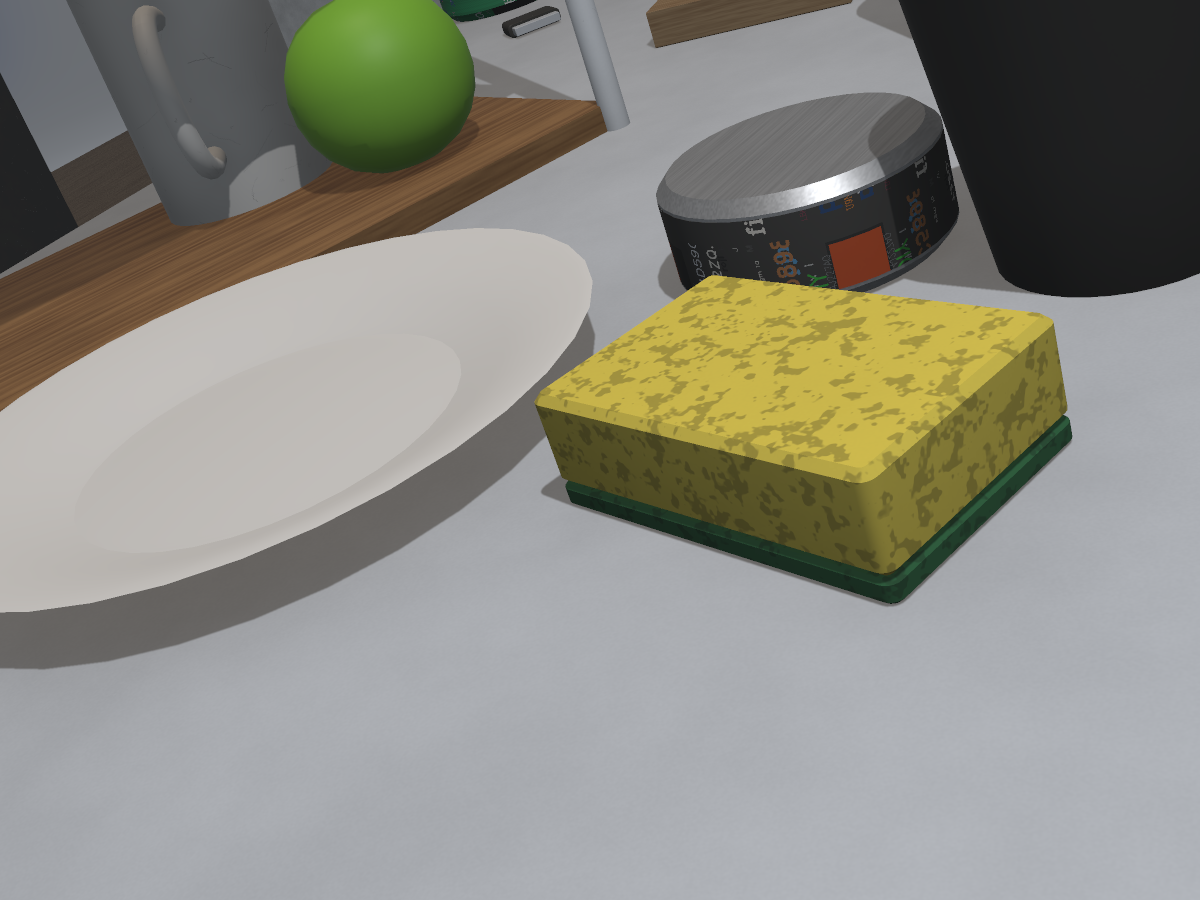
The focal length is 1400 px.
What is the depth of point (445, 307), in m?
0.457
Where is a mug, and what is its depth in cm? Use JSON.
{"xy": [216, 93], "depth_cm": 61.0}
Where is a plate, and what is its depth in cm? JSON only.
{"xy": [272, 408], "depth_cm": 43.8}
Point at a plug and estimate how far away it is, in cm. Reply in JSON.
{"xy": [531, 21], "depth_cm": 84.6}
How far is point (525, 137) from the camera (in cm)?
59.9
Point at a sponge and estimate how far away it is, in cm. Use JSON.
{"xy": [813, 426], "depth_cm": 27.2}
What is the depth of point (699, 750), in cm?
24.8
